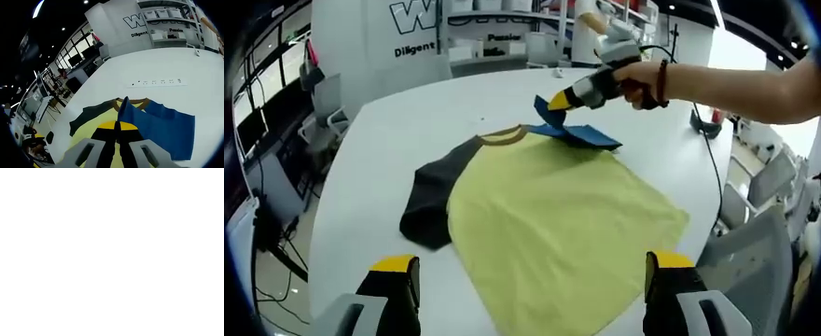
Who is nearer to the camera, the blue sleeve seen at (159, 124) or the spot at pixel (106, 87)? The blue sleeve seen at (159, 124).
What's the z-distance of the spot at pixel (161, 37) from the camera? Approximately 119.8 centimetres.
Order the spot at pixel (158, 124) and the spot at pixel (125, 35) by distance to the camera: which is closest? The spot at pixel (158, 124).
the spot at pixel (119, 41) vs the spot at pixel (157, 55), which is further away The spot at pixel (119, 41).
